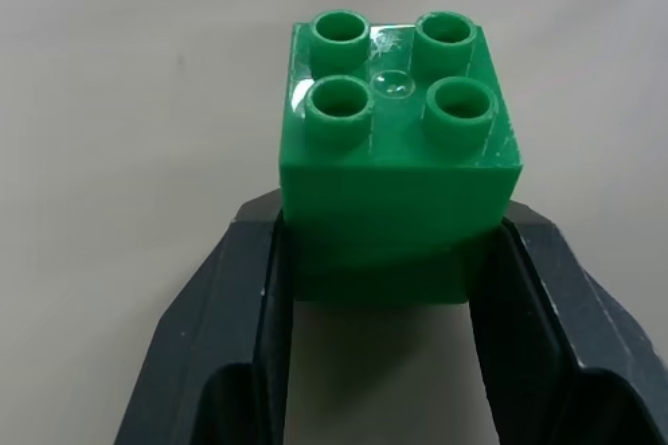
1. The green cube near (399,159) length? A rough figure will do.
Somewhere around 5 centimetres.
